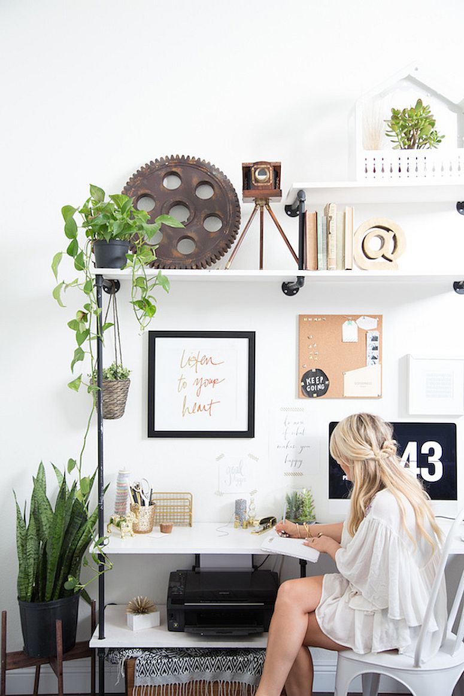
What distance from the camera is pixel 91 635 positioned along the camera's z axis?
256 centimetres

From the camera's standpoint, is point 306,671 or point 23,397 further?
point 23,397

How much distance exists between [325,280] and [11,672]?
194 cm

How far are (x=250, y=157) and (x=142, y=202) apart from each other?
1.51 feet

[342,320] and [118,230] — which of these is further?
[342,320]

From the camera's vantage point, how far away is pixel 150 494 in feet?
8.00

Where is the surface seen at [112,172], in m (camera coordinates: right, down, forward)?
(-0.47, -0.69, 2.56)

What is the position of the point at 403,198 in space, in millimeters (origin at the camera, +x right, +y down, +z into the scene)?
(655, -570, 2506)

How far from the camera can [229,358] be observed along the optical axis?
2.57 metres

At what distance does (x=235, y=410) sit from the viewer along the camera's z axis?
8.42 feet

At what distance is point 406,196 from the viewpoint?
2480mm

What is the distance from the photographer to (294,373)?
2582mm

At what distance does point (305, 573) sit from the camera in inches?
93.7

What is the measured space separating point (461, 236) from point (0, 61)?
192 cm

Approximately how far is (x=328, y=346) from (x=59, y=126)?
1.36 meters

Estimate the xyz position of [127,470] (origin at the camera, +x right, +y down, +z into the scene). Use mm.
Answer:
(-397, 465, 2490)

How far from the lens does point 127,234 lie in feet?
7.24

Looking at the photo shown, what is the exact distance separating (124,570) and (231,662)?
56cm

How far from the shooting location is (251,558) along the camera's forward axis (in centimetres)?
250

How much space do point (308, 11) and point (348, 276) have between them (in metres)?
1.10
